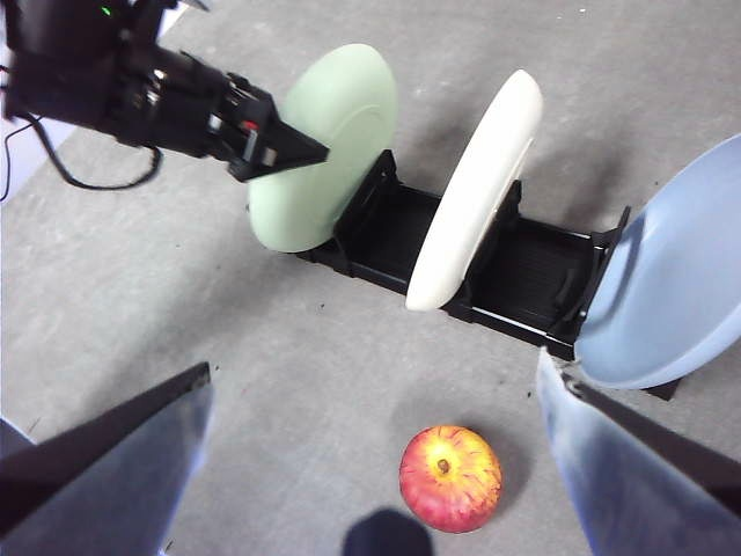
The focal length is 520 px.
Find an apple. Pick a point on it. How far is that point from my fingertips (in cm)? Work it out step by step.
Where the fingertips would meet: pixel (379, 377), depth ≈ 13.4 cm
Apple: pixel (452, 469), depth ≈ 36.2 cm
Ahead = object depth − fingertip depth = 36.2 − 13.4 = 22.8 cm
Right of the fingertips ≈ 5.0 cm
Down from the fingertips ≈ 10.8 cm
Distance = √(ahead² + right² + down²) = √(22.8² + 5.0² + 10.8²) = 25.7 cm
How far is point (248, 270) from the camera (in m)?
0.579
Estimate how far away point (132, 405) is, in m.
0.102
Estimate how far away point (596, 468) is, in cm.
10.6
